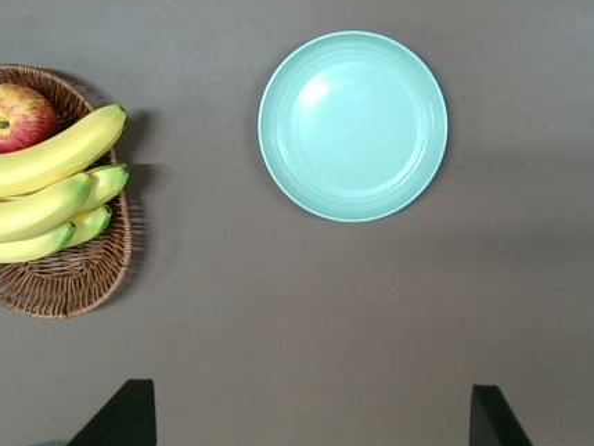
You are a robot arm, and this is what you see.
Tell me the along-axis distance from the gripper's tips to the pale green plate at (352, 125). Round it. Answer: 17 in
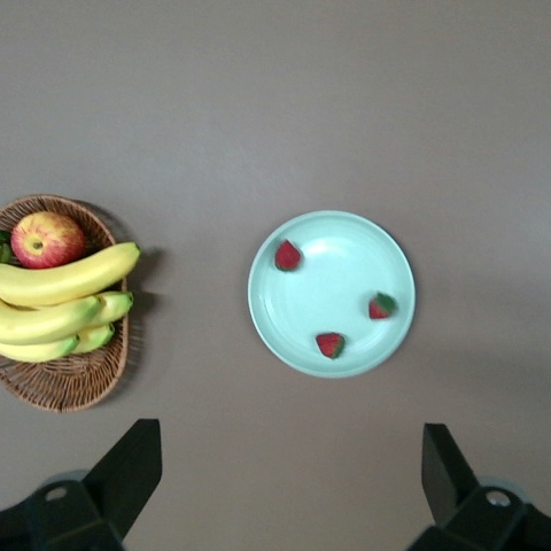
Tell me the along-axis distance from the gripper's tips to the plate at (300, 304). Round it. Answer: 15 in
